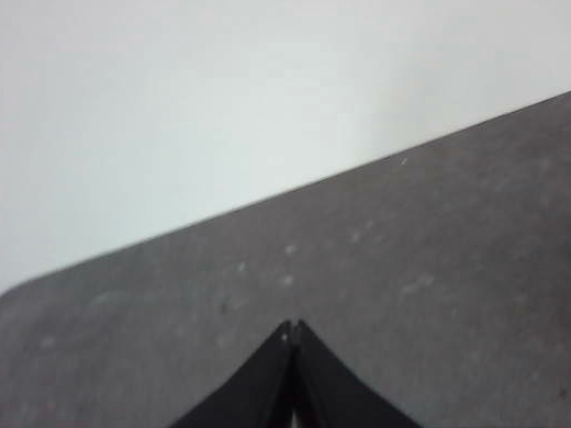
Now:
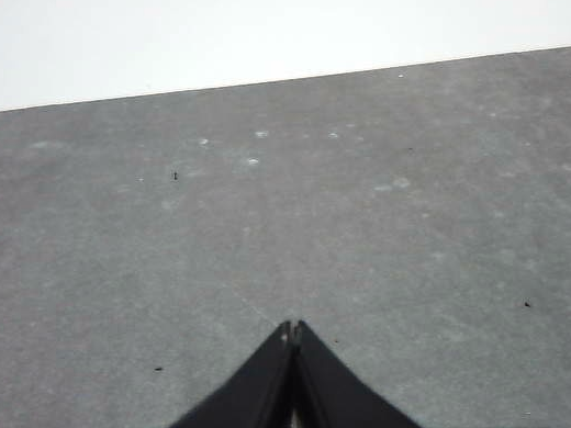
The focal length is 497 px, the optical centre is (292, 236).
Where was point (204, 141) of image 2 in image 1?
[242, 266]
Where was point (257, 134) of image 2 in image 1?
[287, 250]
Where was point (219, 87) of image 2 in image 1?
[244, 205]
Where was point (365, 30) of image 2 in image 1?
[363, 128]
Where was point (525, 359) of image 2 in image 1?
out of view
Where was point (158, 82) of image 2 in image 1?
[191, 214]
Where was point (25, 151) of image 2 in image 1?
[90, 307]
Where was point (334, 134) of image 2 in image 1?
[356, 237]
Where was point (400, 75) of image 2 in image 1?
[404, 160]
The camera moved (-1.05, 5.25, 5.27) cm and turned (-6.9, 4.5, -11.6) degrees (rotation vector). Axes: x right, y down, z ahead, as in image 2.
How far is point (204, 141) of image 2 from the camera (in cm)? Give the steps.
In image 1: (242, 266)
Lens distortion: small
Without the rotation = (242, 266) rotated by (6.9, -4.5, 11.6) degrees = (203, 192)
Shift in y = 192 − 141 = 51 px
Pixels from centre = 192 − 236 = -44 px
Depth = (focal length × move down − pixels from centre × move ahead) ÷ shift = (497 × 5.25 − (-44) × 5.27) ÷ 51 = (2609.25 − (-231.88)) ÷ 51 = 2841.13 ÷ 51 = 55.7 cm
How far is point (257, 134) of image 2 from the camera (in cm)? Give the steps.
In image 1: (287, 250)
Lens distortion: small
Without the rotation = (287, 250) rotated by (6.9, -4.5, 11.6) degrees = (251, 185)
Shift in y = 185 − 134 = 51 px
Pixels from centre = 185 − 236 = -51 px
Depth = (focal length × move down − pixels from centre × move ahead) ÷ shift = (497 × 5.25 − (-51) × 5.27) ÷ 51 = (2609.25 − (-268.77)) ÷ 51 = 2878.02 ÷ 51 = 56.4 cm
